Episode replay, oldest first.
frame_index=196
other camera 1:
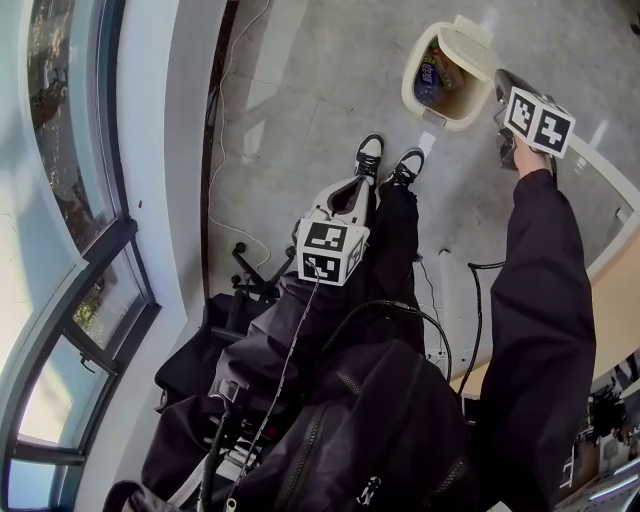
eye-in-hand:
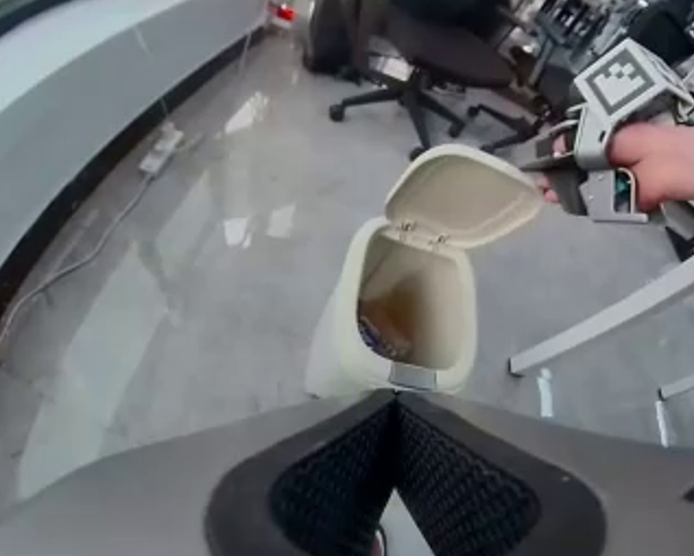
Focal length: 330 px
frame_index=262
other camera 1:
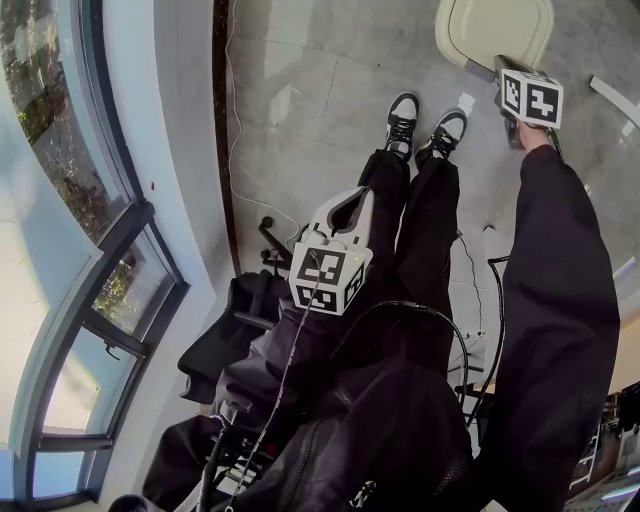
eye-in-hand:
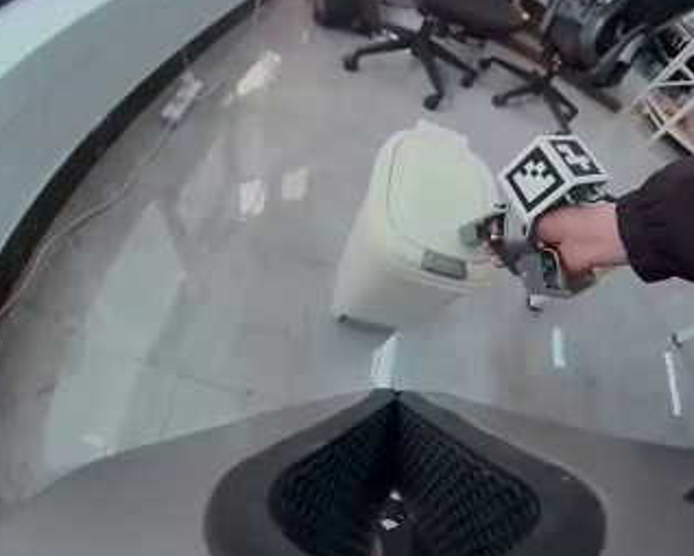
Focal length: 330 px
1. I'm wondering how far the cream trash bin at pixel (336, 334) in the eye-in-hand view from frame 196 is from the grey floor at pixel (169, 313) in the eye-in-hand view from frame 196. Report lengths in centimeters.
Around 50.1cm, point to point.
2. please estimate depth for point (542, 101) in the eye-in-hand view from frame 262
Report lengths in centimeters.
Approximately 154.9cm.
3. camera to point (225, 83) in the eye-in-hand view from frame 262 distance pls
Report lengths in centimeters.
Depth: 97.8cm.
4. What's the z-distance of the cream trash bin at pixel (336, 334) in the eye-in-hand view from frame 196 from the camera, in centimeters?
43.8cm from the camera.
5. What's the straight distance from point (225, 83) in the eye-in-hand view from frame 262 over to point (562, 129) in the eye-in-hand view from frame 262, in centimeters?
Approximately 155.1cm.
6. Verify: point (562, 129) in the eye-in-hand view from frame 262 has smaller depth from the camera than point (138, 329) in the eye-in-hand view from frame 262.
no
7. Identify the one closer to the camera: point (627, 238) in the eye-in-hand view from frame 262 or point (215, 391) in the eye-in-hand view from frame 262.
Point (627, 238) in the eye-in-hand view from frame 262.
